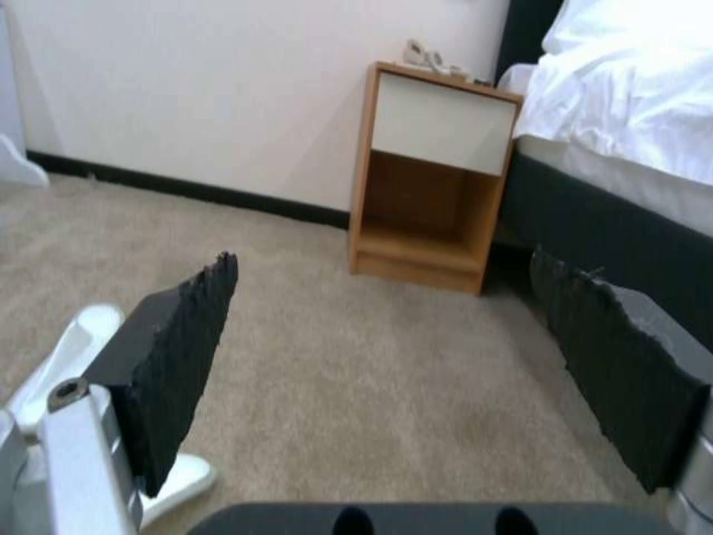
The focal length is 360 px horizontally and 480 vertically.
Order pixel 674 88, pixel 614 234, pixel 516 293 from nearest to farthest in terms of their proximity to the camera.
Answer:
pixel 674 88 < pixel 614 234 < pixel 516 293

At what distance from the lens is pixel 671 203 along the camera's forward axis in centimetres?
55.1

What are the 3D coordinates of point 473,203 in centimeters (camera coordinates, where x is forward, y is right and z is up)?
(112.4, 35.8, 15.0)

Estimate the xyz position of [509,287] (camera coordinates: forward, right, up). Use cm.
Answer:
(117.4, 49.2, -4.5)

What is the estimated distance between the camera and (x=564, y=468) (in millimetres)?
615

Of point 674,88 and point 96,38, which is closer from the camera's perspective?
point 674,88

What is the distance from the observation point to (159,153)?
1.255 meters

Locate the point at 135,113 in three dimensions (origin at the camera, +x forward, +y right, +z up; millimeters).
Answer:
(1213, -748, 392)

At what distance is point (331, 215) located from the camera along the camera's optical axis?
1336 millimetres

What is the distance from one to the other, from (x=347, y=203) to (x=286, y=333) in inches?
24.89

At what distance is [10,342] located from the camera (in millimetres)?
611

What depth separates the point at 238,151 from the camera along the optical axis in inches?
49.71

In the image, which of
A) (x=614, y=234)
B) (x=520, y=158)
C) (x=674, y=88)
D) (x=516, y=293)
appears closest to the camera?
(x=674, y=88)

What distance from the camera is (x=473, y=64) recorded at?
1198mm

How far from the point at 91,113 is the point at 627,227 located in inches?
59.85

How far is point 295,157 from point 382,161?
305 mm

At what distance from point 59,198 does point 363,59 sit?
39.16 inches

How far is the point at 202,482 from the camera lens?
0.449 metres

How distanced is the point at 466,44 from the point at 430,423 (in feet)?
3.126

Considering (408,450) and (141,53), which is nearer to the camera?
(408,450)

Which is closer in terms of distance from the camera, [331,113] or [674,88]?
[674,88]

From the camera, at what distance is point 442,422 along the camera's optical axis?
25.61 inches

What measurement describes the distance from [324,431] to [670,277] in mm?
568
